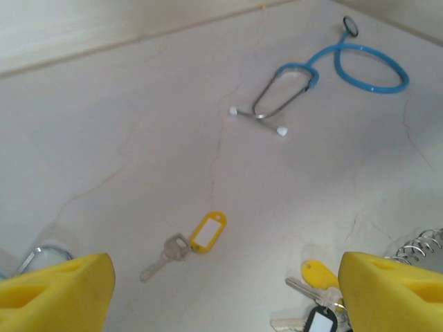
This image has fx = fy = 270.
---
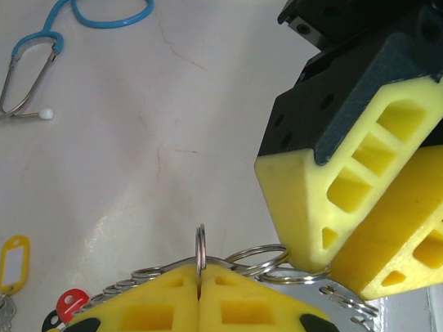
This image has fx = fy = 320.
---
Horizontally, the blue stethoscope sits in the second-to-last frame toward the right.
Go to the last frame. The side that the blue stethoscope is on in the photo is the left.
